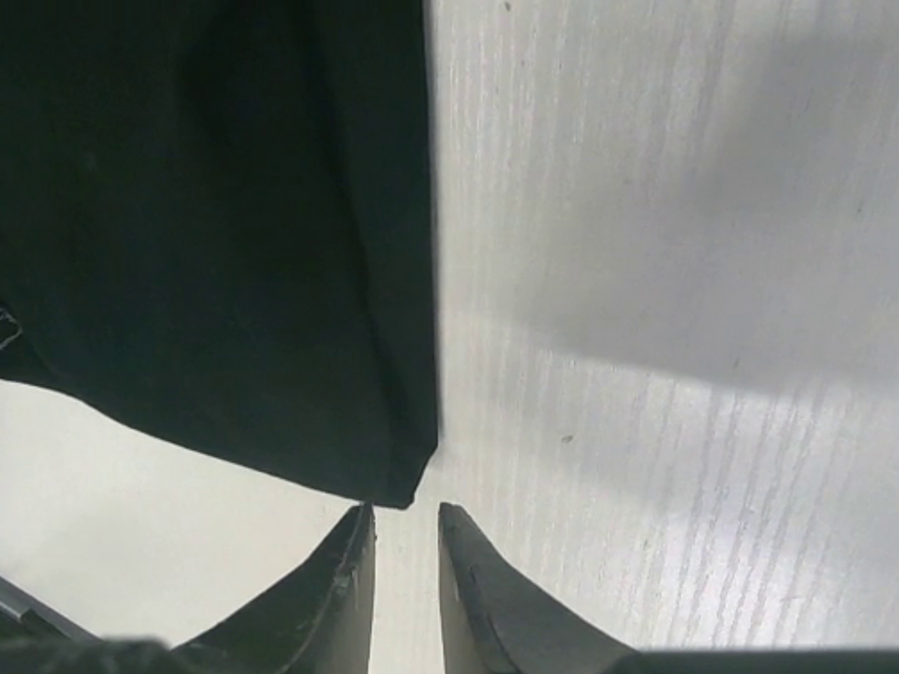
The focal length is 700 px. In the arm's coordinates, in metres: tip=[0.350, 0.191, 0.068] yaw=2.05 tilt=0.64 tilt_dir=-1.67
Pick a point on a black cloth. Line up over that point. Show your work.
Black cloth: at (184, 183)
Where the gripper would land: (515, 404)
Offset right in the picture ≈ -0.101 m
Offset up in the picture ≈ 0.051 m
Picture right, in the arm's axes = (cos(yaw), sin(yaw)) = (cos(2.05), sin(2.05)) = (-0.461, 0.887)
Picture up, in the arm's axes = (-sin(yaw), cos(yaw)) = (-0.887, -0.461)
Move = offset right × picture right + offset up × picture up = -0.101 × (-0.461, 0.887) + 0.051 × (-0.887, -0.461) = (0.001, -0.113) m
Target = tip + move = (0.350, 0.191) + (0.001, -0.113) = (0.351, 0.078) m
Length of the move = √(0.001² + (-0.113)²) = 0.113 m
Already lined up (within 0.02 m)? 0.113 ≥ 0.02, so no
